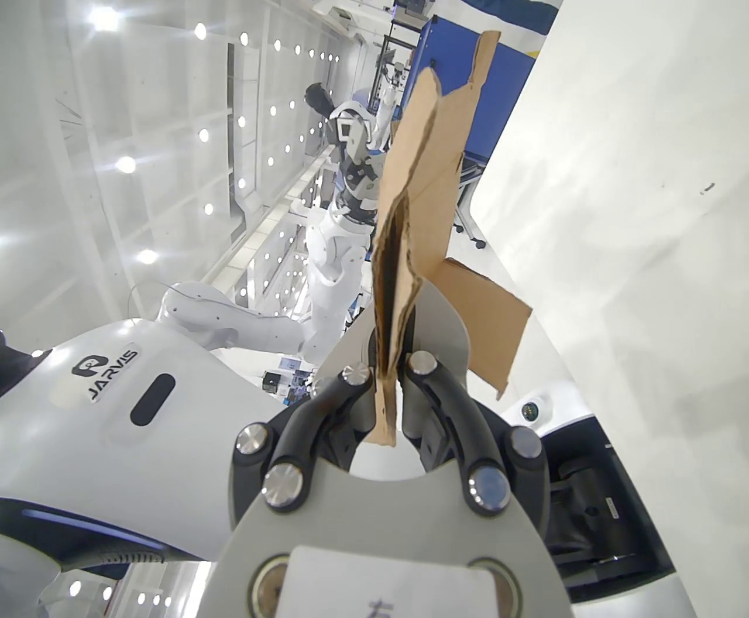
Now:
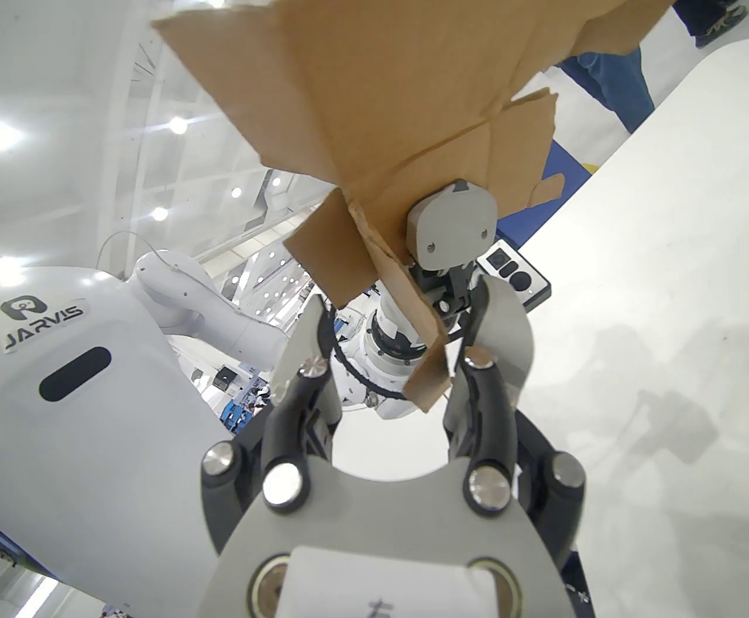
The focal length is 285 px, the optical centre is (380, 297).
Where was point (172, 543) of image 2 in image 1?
hidden
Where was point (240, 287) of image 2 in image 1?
[250, 296]
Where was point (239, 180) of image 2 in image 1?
[206, 196]
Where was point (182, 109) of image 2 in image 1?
[123, 146]
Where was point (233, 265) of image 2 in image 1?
[236, 278]
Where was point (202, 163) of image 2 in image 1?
[165, 193]
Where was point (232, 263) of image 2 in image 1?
[233, 277]
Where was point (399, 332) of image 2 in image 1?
hidden
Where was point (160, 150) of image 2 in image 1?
[122, 196]
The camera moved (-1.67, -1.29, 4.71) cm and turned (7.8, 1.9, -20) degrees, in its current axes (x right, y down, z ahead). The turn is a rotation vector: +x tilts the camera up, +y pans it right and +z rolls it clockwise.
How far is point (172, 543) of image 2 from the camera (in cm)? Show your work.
Match in image 1: hidden, so can't triangulate
Depth by eye ≈ 25.8 cm
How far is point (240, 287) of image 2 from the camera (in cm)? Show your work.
Match in image 1: (250, 296)
Lens distortion: small
With the camera's turn undone = (250, 296) rotated by (-7.8, -1.9, 20) degrees = (240, 288)
Disparity in y = 288 - 287 = 1 px, too small to triangulate
Depth by eye ≈ 597.3 cm
